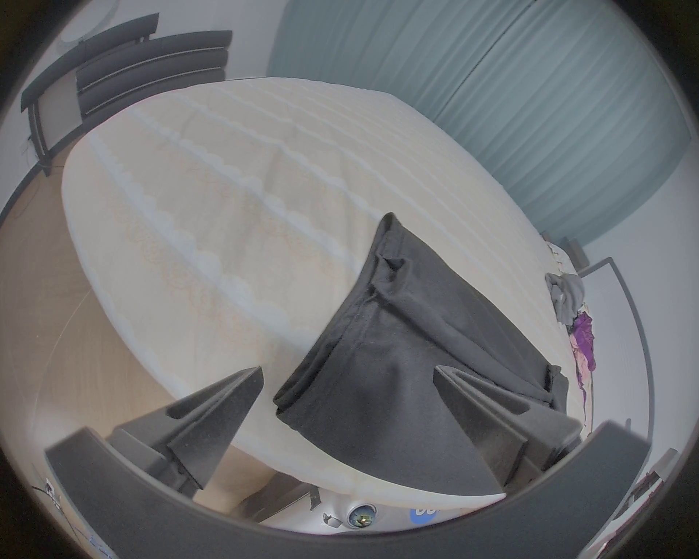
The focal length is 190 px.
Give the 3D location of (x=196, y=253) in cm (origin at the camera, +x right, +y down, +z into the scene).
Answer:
(-10.6, -1.9, 11.1)

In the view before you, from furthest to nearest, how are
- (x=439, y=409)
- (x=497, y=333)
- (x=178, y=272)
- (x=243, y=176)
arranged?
1. (x=497, y=333)
2. (x=243, y=176)
3. (x=439, y=409)
4. (x=178, y=272)

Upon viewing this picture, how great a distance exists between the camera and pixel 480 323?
195 millimetres

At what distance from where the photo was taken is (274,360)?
10.8 cm

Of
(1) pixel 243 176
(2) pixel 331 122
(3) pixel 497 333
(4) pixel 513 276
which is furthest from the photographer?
(4) pixel 513 276

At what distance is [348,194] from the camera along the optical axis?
0.200 meters

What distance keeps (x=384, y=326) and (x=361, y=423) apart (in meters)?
0.071

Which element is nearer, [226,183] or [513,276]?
[226,183]

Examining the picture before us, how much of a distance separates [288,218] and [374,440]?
18.0 cm

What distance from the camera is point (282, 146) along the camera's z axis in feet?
0.637

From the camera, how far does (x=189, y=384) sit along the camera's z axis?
0.269 feet

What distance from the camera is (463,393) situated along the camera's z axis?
0.064 meters

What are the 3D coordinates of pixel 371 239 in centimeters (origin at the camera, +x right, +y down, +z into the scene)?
(2.3, -4.0, 18.4)

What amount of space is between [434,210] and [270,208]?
241 mm

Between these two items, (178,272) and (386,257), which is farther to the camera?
(386,257)

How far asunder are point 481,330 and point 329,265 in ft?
0.621

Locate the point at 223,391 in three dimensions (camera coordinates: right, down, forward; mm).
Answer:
(-50, 45, 61)

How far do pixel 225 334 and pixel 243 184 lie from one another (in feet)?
0.430

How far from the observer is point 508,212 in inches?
23.28

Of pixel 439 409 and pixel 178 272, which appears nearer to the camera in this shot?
pixel 178 272

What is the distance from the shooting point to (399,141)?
36.7 centimetres

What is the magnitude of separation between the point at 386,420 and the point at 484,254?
1.024ft

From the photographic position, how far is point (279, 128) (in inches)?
8.34
